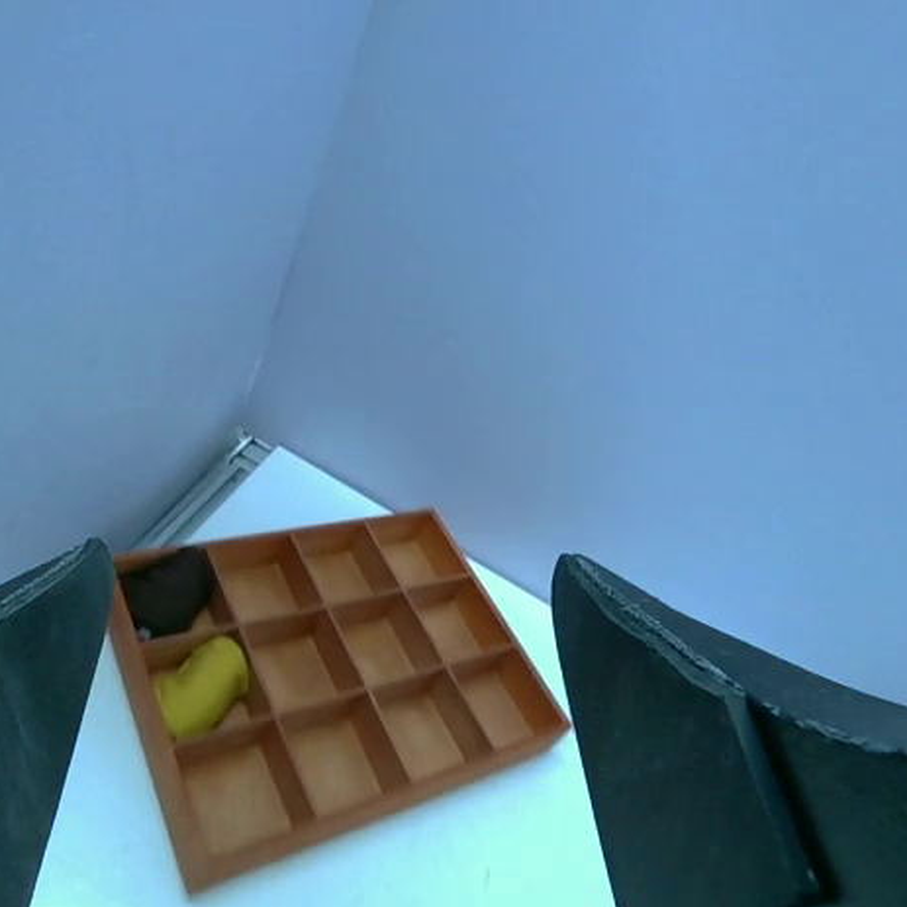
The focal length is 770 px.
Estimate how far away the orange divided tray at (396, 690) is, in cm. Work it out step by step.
Real span ≈ 26.1 cm
Edge pixels: (268, 533), (381, 815)
Apparent span = √((381 - 268)² + (815 - 533)²) = 304 px
Distance from the camera = focal length × real span / apparent span = 770 × 26.1 / 304 = 66.1 cm
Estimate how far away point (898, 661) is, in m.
0.709
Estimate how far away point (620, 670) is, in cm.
11.1
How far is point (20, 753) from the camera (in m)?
0.111
